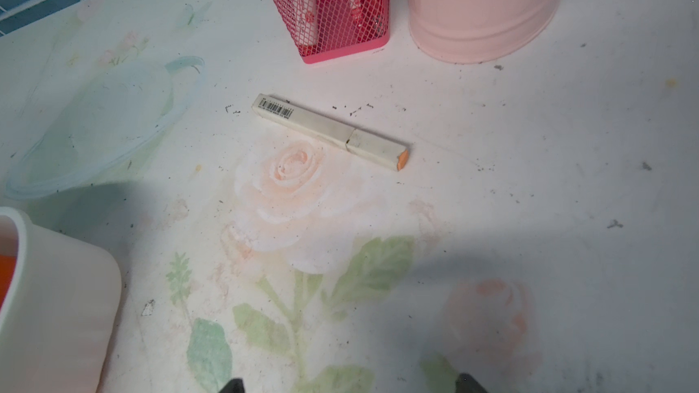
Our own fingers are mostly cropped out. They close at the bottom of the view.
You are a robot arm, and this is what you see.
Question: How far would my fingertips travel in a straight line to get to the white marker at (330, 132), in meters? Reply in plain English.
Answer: The gap between the jaw tips and the white marker at (330, 132) is about 0.15 m.

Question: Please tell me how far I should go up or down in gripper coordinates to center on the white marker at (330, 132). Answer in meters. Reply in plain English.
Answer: The up/down offset of the white marker at (330, 132) from the tool axis, in gripper coordinates, is 0.06 m up.

